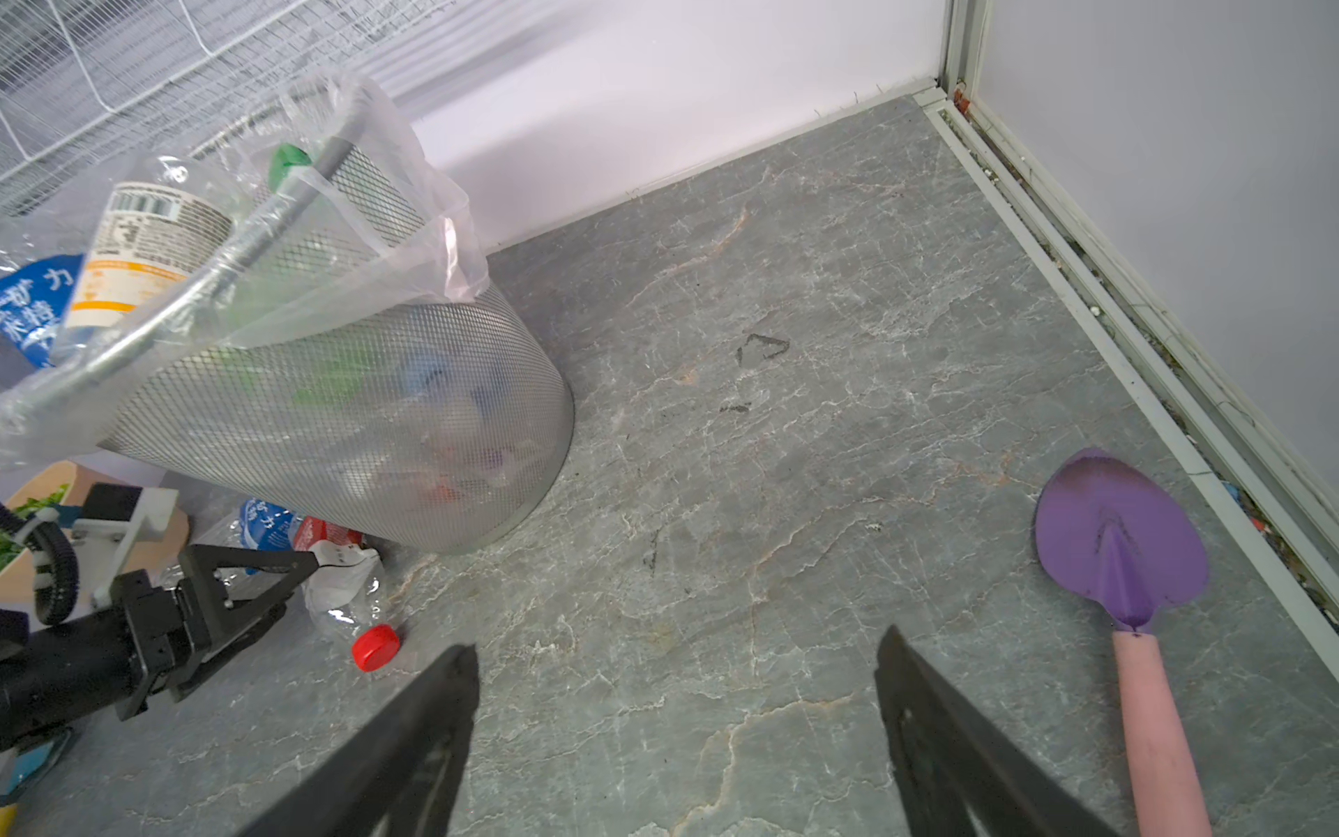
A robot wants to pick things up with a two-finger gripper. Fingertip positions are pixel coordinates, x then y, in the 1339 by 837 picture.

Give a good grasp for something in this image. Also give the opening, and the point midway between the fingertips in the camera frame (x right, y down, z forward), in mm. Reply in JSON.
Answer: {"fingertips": [[375, 622], [402, 678]], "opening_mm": 65, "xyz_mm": [-247, 197, 401]}

